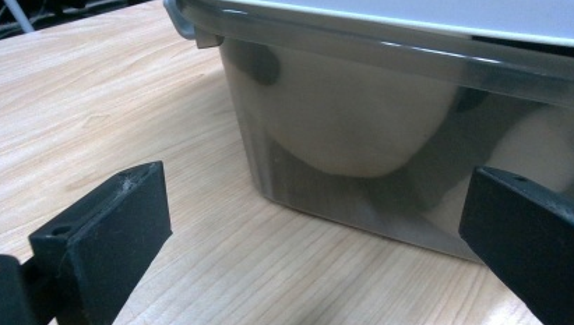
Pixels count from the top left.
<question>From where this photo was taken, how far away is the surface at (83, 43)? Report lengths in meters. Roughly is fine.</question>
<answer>Approx. 0.32 m</answer>
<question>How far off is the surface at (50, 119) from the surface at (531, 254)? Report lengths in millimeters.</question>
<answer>Approx. 310 mm</answer>
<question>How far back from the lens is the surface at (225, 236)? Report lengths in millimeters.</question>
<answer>Approx. 182 mm</answer>
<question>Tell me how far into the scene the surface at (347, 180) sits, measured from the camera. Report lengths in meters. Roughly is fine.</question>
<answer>Approx. 0.16 m</answer>
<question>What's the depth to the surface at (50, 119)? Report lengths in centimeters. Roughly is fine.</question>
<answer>Approx. 25 cm</answer>
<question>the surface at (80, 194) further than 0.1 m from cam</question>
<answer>Yes</answer>
